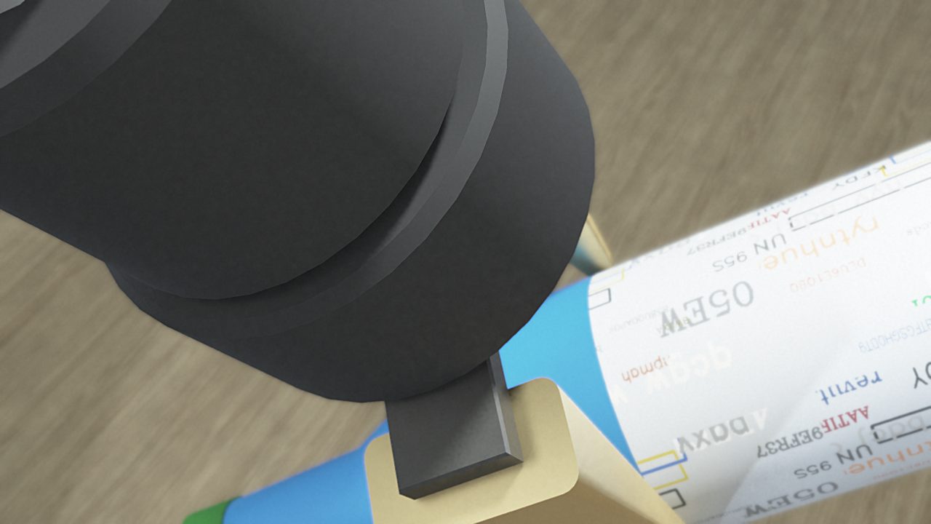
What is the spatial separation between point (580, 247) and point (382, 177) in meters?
0.170

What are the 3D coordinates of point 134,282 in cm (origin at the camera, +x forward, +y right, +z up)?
(16.5, -4.9, -0.3)

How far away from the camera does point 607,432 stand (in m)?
0.276

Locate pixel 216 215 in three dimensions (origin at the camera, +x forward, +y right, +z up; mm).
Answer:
(132, -29, 5)

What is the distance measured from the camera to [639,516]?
216 millimetres

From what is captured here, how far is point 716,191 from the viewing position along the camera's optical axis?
202.9 cm

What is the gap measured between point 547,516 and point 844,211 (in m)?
0.126

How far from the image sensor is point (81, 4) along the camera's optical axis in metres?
0.110

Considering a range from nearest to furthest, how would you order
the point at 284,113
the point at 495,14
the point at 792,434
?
1. the point at 284,113
2. the point at 495,14
3. the point at 792,434

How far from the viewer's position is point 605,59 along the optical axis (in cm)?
231.4

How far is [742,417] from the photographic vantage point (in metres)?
0.266

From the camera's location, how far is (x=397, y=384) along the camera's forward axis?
0.174 metres

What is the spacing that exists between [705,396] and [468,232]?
0.439 ft

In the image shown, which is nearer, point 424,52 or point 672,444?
point 424,52

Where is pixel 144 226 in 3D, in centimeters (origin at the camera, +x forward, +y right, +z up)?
(13.1, -3.7, 0.4)

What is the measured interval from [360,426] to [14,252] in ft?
2.459

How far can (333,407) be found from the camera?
1.732 meters

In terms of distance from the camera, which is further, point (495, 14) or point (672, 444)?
point (672, 444)

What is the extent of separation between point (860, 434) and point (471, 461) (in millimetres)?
128

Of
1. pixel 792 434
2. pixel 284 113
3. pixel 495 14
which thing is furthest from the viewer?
pixel 792 434

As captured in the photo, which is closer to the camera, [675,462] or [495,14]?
[495,14]

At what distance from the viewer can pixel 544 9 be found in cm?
244.5

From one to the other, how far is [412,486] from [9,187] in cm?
8.0
